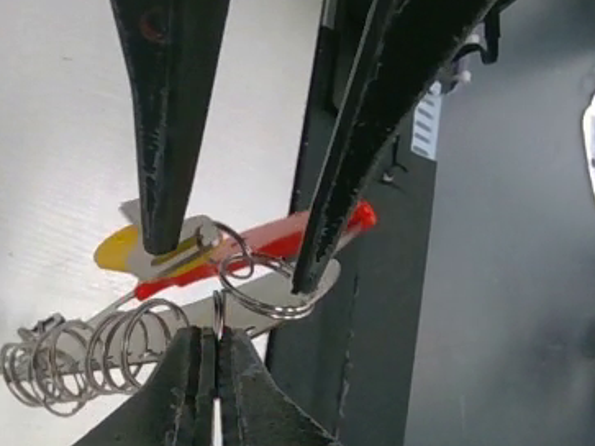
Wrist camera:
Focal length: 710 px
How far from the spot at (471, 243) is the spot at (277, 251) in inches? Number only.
18.2

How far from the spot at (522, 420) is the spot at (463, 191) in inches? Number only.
7.9

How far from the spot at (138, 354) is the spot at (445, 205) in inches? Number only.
17.2

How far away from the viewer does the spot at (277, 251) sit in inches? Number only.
6.2

